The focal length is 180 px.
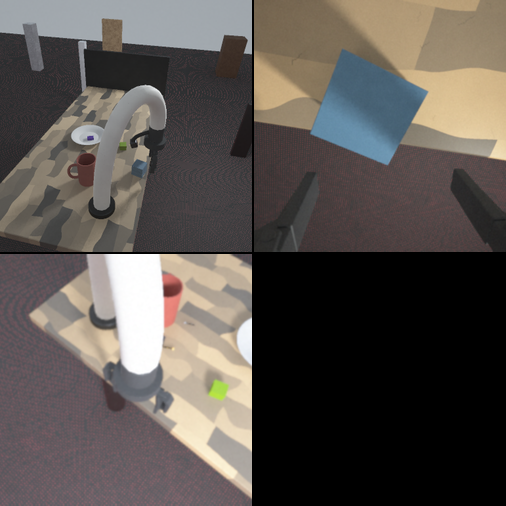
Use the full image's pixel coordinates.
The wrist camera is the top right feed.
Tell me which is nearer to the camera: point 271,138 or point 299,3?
point 299,3

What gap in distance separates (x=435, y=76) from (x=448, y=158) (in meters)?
0.833

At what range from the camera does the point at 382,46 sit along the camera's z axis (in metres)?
0.122

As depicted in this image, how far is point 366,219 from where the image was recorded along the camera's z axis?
98.6 cm

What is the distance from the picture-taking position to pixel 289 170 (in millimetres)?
865

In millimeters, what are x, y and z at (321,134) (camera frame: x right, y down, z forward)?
(-31, 4, 92)

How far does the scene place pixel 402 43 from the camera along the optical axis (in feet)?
0.400

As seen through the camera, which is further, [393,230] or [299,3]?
[393,230]

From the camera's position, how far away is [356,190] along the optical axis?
0.920 metres

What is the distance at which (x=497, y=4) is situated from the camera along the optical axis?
0.117m

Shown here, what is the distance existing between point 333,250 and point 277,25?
1253 millimetres

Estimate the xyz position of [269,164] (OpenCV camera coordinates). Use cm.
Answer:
(-53.7, 18.8, 85.0)

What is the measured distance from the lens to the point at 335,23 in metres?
0.116

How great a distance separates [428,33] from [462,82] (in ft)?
0.140

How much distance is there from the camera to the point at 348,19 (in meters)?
0.116

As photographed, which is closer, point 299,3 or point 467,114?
point 299,3

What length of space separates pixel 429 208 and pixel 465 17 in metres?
1.029
